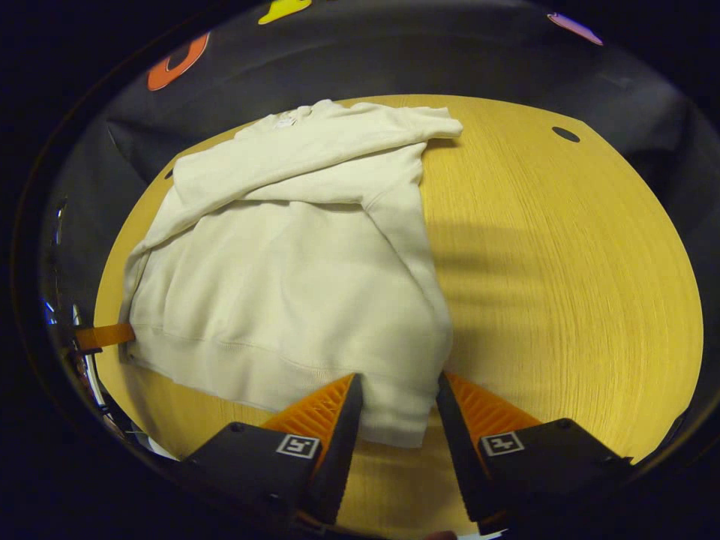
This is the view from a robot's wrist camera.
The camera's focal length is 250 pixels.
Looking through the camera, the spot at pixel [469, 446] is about 5.9 cm away.
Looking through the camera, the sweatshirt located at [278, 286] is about 17.1 cm away.
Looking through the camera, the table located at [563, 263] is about 14.1 cm away.
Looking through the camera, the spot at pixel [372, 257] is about 17.0 cm away.
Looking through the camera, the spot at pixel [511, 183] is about 19.2 cm away.
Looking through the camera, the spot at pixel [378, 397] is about 12.3 cm away.
